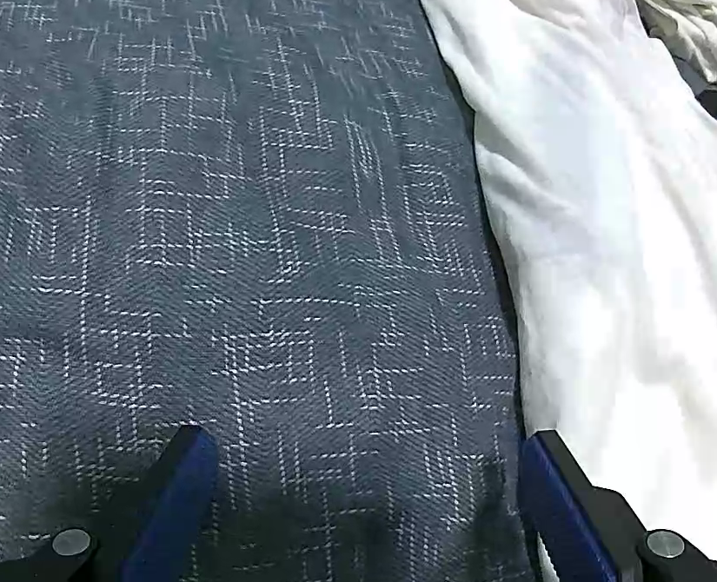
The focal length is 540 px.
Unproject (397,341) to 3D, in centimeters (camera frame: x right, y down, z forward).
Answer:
(1.0, 1.3, 14.2)

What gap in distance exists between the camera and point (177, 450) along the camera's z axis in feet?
0.31

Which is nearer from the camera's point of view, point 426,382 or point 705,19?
point 426,382

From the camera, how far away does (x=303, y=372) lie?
0.13 metres

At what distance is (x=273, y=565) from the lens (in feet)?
0.35

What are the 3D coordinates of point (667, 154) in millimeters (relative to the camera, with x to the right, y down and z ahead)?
(138, -61, 205)

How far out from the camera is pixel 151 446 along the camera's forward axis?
0.11 m

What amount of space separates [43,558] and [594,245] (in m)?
0.17

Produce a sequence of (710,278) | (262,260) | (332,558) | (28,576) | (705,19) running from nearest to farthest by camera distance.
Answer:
(28,576) → (332,558) → (262,260) → (710,278) → (705,19)

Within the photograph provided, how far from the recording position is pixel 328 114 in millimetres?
164

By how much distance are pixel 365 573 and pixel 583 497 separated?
5.5 centimetres

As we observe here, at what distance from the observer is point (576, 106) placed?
187mm

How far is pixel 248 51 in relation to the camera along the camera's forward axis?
16.3cm

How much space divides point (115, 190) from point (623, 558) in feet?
0.45

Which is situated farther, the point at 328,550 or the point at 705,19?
the point at 705,19

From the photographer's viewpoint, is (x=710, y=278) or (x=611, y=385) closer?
(x=611, y=385)

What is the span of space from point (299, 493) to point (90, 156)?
0.327 feet

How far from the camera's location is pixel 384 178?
6.42 inches

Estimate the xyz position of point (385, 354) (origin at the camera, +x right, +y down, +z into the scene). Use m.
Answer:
(0.007, 0.017, 0.139)

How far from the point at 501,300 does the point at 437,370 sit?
3.4 cm

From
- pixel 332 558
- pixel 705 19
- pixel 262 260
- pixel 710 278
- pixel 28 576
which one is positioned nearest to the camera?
pixel 28 576

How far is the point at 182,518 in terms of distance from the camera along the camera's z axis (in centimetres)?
8.8

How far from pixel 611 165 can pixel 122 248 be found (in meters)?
0.17
